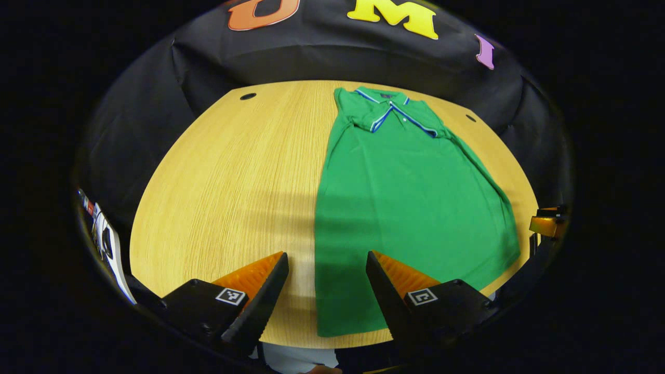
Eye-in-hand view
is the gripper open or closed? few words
It's open.

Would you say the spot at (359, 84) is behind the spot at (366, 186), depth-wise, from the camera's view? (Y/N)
Y

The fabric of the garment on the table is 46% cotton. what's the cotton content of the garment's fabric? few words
46% cotton

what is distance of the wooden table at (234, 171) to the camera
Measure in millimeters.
The camera sees the wooden table at (234, 171) at a depth of 212 millimeters.

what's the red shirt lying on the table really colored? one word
Green

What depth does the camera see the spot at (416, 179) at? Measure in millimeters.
The range from the camera to the spot at (416, 179) is 208 millimeters.

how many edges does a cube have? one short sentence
A cube has 12 edges.

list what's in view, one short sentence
A green collared shirt on a wooden table, two gripper fingers, and colorful letters on a black backdrop.

